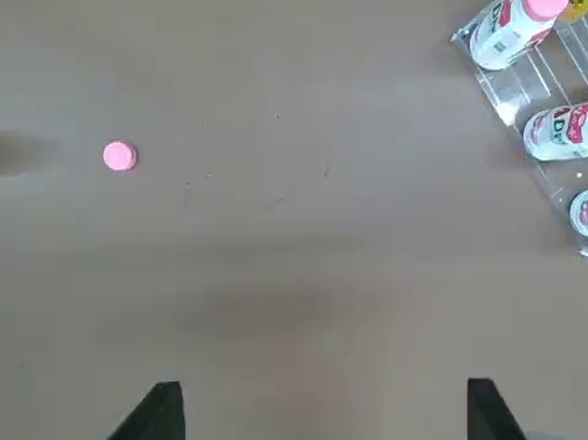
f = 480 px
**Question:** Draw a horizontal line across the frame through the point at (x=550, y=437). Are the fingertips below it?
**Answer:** No.

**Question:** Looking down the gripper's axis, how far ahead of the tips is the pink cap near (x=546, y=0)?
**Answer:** 31.7 centimeters.

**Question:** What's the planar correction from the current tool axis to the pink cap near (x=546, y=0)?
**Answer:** Right by 18.4 centimeters / up by 21.9 centimeters.

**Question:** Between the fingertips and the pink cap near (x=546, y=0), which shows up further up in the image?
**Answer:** The pink cap near (x=546, y=0).

